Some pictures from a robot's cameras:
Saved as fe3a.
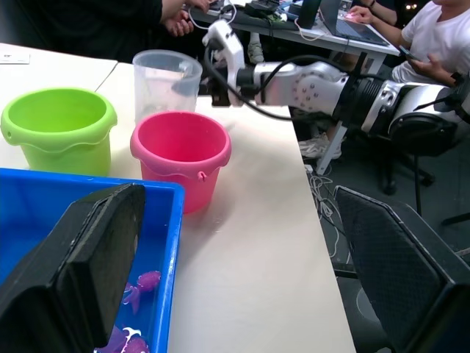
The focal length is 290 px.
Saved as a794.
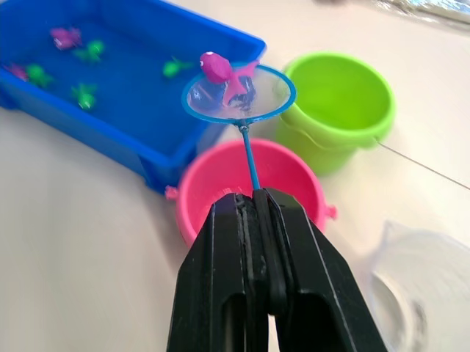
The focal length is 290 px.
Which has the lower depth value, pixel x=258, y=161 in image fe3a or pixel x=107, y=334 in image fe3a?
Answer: Should be pixel x=107, y=334 in image fe3a.
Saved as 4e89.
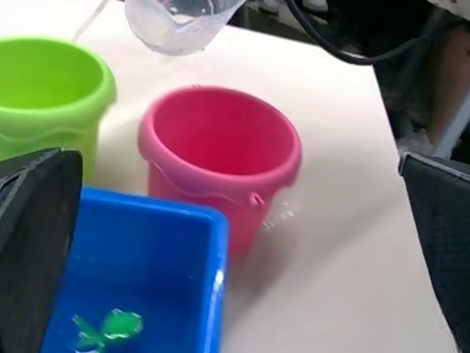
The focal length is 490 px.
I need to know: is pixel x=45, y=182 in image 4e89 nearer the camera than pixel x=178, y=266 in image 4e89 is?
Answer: Yep.
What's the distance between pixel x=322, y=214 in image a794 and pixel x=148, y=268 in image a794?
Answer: 16.8cm or so.
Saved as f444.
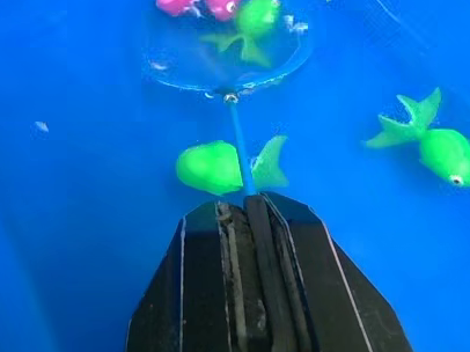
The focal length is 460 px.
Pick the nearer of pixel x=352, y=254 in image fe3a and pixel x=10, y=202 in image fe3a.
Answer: Pixel x=352, y=254 in image fe3a is closer.
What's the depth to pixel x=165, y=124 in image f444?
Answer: It's about 15.7cm away.
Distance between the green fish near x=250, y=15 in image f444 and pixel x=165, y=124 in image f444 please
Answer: Approximately 5.4cm.
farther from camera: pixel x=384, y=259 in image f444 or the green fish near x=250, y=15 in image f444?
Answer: Farther: the green fish near x=250, y=15 in image f444
